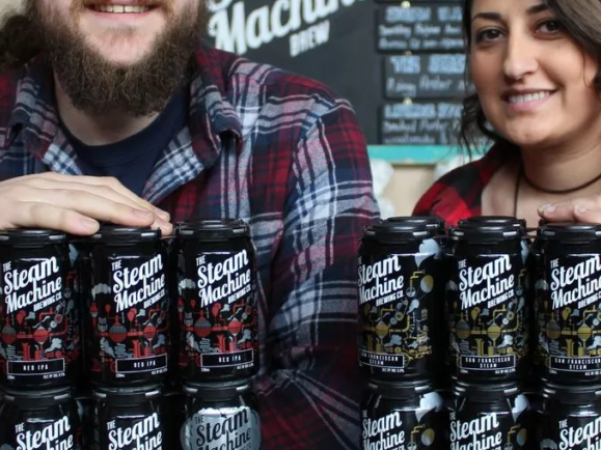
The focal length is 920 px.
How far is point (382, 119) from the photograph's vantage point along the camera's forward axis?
114 inches

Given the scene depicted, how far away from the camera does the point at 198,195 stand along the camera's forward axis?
4.36 ft

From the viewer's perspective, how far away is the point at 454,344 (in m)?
0.82

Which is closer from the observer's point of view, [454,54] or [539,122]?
[539,122]

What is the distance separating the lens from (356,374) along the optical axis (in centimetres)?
112

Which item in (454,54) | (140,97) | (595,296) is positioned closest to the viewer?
(595,296)

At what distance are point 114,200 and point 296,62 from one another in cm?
205

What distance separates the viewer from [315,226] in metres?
1.26

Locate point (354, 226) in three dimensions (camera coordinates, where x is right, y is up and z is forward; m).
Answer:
(0.07, 0.00, 1.26)

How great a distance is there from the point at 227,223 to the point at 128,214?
0.38 ft

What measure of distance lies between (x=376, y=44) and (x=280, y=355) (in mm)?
1868

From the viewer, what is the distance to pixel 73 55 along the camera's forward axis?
1.28m

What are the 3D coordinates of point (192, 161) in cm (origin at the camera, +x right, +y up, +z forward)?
(-15, 9, 132)

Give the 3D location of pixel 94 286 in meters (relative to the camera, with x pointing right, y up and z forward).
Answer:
(-0.18, -0.05, 0.81)

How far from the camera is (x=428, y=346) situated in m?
0.83

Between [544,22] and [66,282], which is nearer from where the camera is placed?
[66,282]

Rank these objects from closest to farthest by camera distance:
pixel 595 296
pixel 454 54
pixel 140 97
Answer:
pixel 595 296 < pixel 140 97 < pixel 454 54

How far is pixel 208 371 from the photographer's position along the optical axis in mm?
814

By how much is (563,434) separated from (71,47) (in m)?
0.86

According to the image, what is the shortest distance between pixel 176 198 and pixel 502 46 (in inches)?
21.6

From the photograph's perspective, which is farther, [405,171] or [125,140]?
[405,171]

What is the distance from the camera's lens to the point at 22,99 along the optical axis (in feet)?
4.63

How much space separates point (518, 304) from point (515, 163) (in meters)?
0.80
